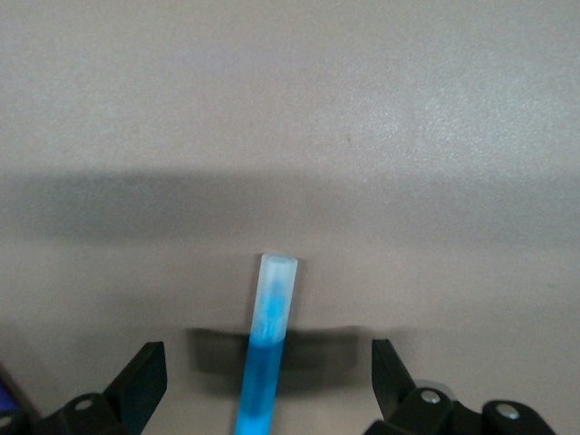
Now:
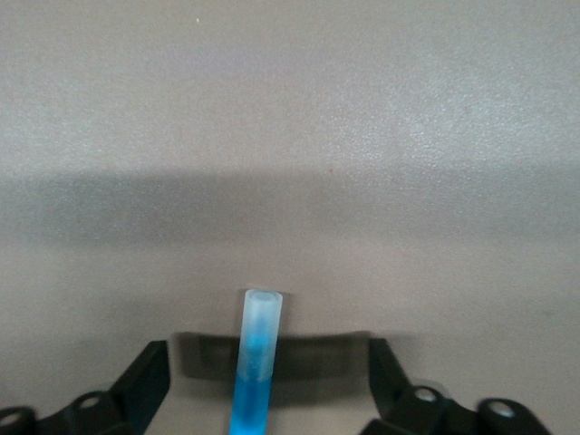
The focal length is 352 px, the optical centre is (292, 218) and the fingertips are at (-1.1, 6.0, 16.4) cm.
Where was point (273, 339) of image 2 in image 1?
[287, 303]
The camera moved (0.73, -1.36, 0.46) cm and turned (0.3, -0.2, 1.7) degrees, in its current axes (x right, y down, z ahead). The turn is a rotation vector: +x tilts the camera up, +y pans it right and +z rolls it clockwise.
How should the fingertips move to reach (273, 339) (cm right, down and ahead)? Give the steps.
Same point in image 1: (287, 303)
Lens distortion: small
Corrected for the turn = (287, 303) rotated by (-0.3, 0.2, -1.7) degrees = (291, 305)
Shift in y = 305 - 339 = -34 px
Pixels from centre = 305 - 218 = 87 px
Depth = (focal length * move down - pixels from centre * move ahead) / shift = (352 * (-1.36) - 87 * 0.46) / (-34) = (-478.72 - 40.02) / (-34) = -518.74 / (-34) = 15.3 cm
Right of the camera = (x - centre x) * depth / focal length = (273 - 292) * 15.3 / 352 = -0.8 cm
Down from the camera = (y - centre y) * depth / focal length = (339 - 218) * 15.3 / 352 = 5.3 cm
From the fingertips = (right, down, depth) - fingertips = (-0.8, 5.3, 15.3) - (-1.1, 6.0, 16.4) = (0.3, -0.7, -1.1) cm
Would the fingertips close on that exact spot? yes
